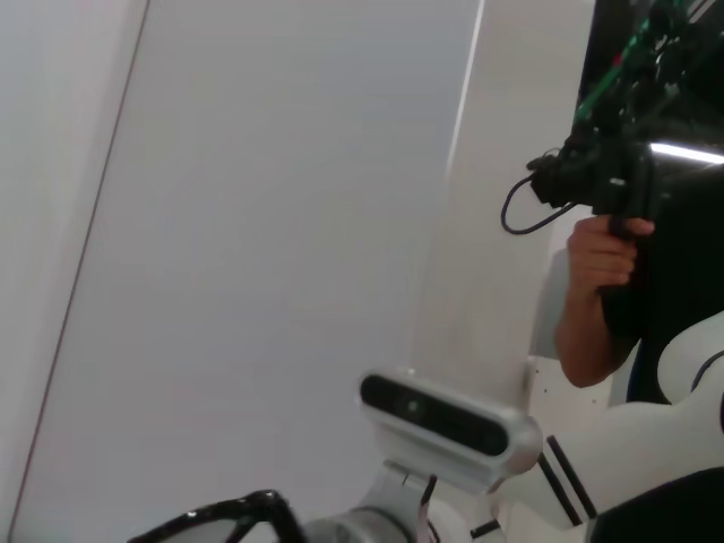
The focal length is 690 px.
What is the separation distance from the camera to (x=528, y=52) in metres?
1.746

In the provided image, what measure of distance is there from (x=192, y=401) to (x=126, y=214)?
221mm

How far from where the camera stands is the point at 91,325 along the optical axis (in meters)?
0.760

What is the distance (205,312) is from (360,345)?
0.569ft

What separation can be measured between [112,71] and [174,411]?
0.382 meters

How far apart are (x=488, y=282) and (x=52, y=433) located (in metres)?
1.070

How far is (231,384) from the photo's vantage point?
0.743 metres

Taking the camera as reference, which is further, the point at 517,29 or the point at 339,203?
the point at 517,29

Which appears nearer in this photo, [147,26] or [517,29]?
[147,26]

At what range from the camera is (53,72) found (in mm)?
656

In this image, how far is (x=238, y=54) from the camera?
0.789m

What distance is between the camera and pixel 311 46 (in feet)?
2.574

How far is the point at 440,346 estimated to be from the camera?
1551 mm

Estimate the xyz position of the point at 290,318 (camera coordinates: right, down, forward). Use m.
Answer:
(-0.070, 0.048, 0.749)

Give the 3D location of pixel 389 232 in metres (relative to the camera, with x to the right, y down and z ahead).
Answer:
(0.039, -0.046, 0.755)

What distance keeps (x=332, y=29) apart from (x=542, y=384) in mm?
1097

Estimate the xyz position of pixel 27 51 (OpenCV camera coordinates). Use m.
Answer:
(-0.284, -0.195, 0.606)

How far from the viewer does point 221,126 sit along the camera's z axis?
0.781 metres

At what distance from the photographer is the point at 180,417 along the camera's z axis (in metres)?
0.742

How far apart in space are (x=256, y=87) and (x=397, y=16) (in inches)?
7.02
